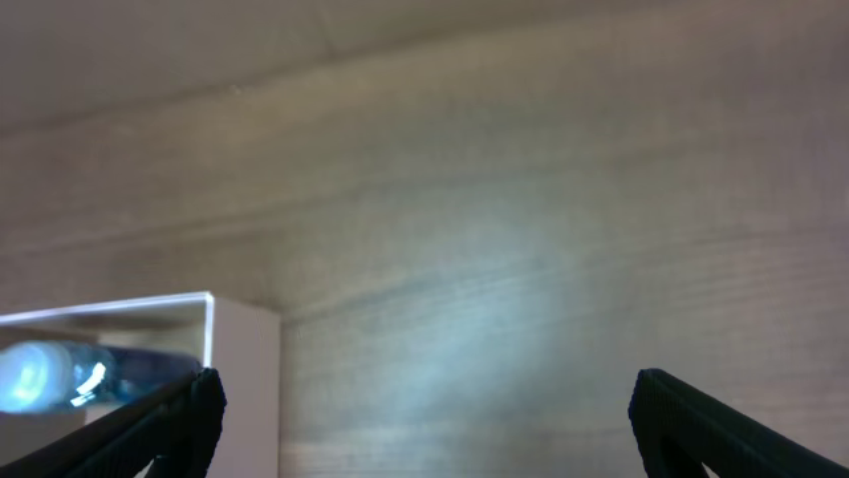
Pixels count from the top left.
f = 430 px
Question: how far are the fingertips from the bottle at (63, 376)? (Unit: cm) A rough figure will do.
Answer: 29 centimetres in a straight line.

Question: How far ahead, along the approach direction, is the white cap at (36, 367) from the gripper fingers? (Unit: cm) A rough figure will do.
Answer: Around 13 centimetres forward.

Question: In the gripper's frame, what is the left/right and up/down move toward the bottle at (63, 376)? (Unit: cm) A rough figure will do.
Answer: It's 23 centimetres left and 12 centimetres down in the gripper's frame.

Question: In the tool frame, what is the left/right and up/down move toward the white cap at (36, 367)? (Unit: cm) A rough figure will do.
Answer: Move 24 centimetres left and 11 centimetres down.

